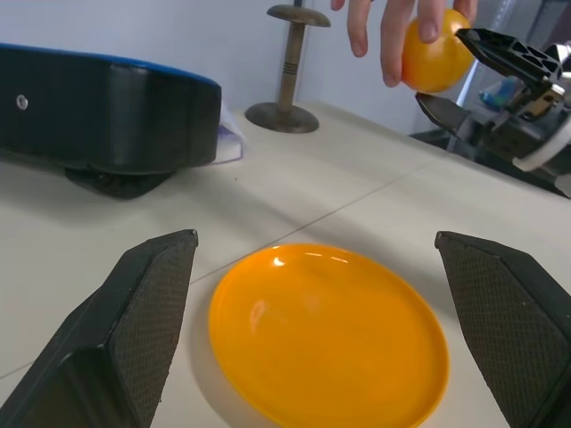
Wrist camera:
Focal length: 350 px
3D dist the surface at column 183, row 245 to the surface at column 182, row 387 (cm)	18.5
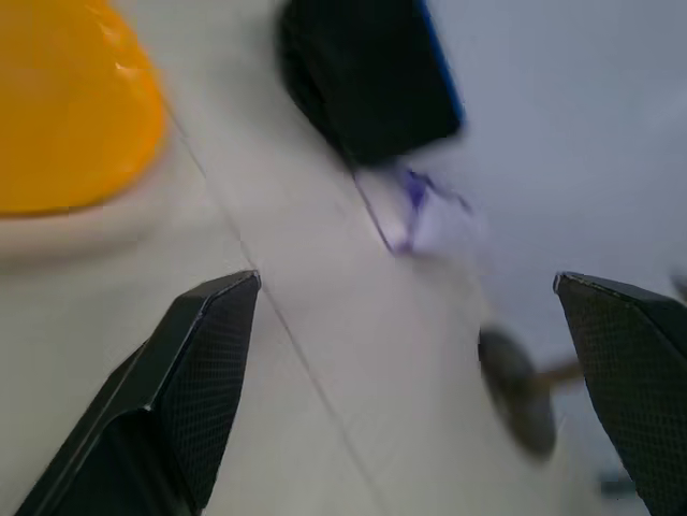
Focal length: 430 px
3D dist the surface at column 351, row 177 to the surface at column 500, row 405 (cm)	31.9
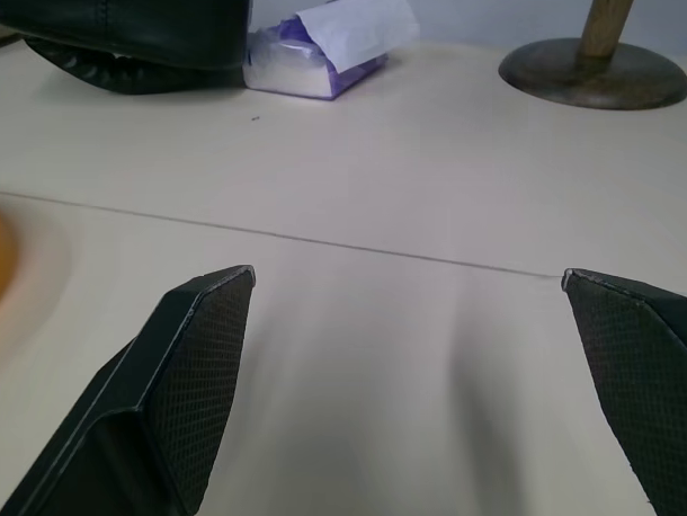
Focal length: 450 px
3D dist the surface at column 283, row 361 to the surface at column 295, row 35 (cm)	30.7
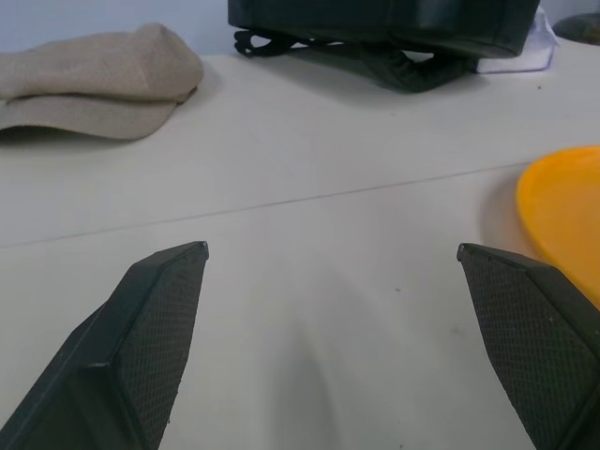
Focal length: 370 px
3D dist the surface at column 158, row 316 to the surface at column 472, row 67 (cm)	49.0
